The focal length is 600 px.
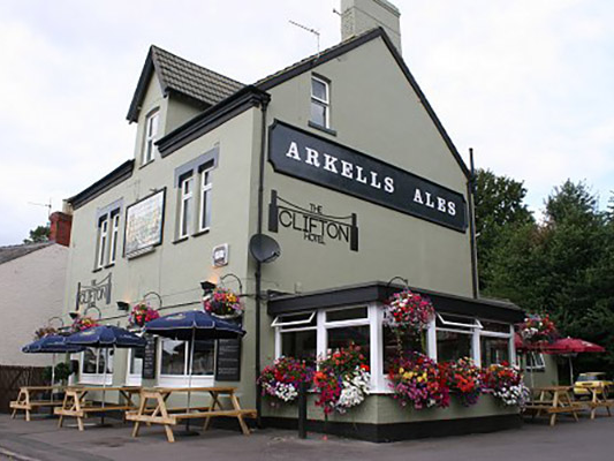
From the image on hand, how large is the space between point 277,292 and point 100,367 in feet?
27.7

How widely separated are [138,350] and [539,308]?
23603 mm

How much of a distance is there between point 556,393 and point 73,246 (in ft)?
55.7

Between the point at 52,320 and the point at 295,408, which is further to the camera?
the point at 52,320

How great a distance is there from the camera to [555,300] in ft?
107

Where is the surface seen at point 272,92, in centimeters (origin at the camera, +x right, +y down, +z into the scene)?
(-82, -328, 1438)

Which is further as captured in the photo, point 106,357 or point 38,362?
point 38,362

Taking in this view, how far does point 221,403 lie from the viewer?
12.7 meters

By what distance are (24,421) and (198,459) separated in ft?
28.9

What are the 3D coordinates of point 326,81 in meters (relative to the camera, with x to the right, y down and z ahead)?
(0.52, -3.97, 16.10)

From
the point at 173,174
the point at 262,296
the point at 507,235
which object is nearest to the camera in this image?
the point at 262,296

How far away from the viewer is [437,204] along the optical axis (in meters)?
18.8

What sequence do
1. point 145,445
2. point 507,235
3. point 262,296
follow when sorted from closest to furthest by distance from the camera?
point 145,445 < point 262,296 < point 507,235

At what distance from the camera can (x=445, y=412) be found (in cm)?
1172

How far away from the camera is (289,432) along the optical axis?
38.4ft

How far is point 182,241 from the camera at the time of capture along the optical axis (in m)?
15.4

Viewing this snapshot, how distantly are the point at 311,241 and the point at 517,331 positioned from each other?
20.2 ft

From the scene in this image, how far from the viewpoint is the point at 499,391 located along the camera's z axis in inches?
505

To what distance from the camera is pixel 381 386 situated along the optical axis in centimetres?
1073

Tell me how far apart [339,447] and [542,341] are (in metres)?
9.03

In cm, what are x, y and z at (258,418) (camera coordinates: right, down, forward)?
(-99, 384, 1232)

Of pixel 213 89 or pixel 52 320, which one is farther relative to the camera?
pixel 52 320

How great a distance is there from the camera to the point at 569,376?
110 ft
